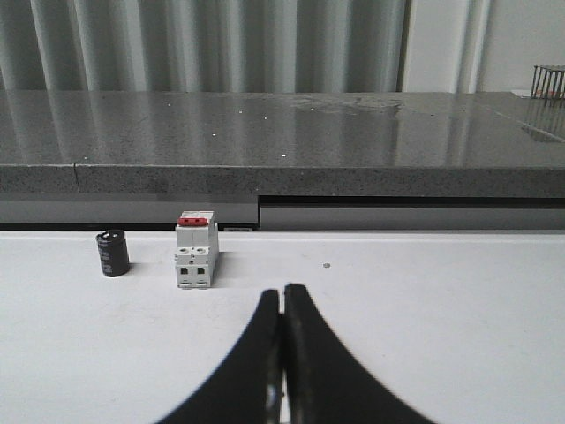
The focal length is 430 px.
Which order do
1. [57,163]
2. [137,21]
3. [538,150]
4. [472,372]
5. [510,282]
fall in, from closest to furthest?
[472,372] → [510,282] → [57,163] → [538,150] → [137,21]

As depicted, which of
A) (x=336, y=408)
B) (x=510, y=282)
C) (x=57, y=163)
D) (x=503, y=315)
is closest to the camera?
(x=336, y=408)

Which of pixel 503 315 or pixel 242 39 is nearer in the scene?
pixel 503 315

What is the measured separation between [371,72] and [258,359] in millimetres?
1064

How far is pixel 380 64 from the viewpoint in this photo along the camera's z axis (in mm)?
1042

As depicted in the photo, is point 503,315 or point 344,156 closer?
point 503,315

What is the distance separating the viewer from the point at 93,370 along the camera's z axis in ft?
1.205

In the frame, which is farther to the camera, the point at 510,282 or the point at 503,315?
the point at 510,282

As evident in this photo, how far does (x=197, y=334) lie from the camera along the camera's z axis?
40.7 cm

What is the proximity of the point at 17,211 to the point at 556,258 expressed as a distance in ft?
2.248

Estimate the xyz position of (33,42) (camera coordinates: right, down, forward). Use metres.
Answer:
(-0.600, -0.388, 1.070)

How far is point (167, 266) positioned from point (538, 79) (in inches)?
36.50

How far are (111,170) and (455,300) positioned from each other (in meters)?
0.428

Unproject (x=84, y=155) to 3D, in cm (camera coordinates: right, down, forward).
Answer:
(-26.6, -6.2, 59.6)

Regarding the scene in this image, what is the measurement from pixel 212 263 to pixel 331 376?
0.422 metres

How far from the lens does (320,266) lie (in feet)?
1.679

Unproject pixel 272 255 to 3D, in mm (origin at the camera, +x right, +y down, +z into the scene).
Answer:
(-9, 67, 536)

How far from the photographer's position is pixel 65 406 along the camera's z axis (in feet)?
1.093

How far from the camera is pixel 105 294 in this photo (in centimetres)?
46.6

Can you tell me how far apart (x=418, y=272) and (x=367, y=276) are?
2.37 inches

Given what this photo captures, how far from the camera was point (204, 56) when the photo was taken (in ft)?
3.512

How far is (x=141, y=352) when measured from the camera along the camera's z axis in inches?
15.23

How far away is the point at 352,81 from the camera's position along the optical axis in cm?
107.1
